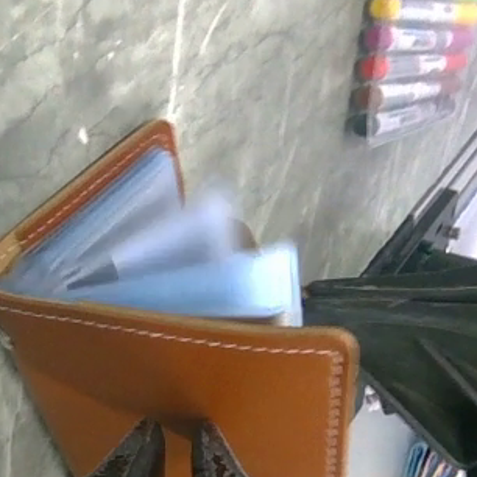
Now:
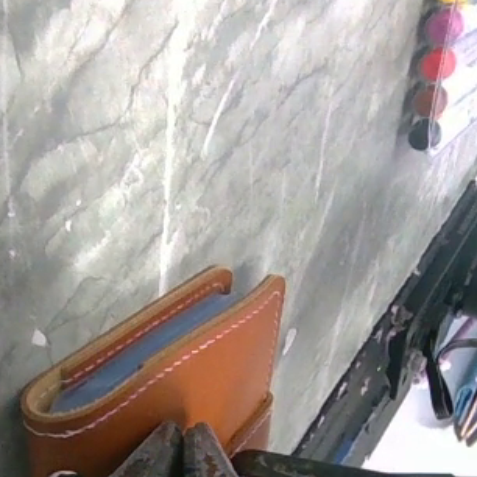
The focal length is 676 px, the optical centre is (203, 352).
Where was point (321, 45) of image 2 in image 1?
[286, 14]
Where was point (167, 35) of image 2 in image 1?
out of view
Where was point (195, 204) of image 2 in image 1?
[193, 93]
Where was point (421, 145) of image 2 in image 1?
[363, 132]
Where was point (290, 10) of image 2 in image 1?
out of view
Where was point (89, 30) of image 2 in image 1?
out of view
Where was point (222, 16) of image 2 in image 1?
out of view
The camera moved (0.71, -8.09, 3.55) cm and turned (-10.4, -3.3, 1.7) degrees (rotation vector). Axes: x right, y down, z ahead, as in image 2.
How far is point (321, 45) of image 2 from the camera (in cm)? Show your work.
Match in image 1: (286, 14)
Lens distortion: small
With the camera's turn undone = (286, 14) rotated by (10.4, 3.3, -1.7) degrees = (325, -164)
Parallax in y = -164 − 45 = -209 px
Pixels from centre = -164 − 352 = -516 px
Depth = (focal length × move down − pixels from centre × move ahead) / parallax = (676 × (-8.09) − (-516) × 3.55) / (-209) = (-5468.84 − (-1831.8)) / (-209) = -3637.04 / (-209) = 17.4 cm
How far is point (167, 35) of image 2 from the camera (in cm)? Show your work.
Match in image 1: out of view, so can't triangulate
Depth by eye ≈ 12.0 cm
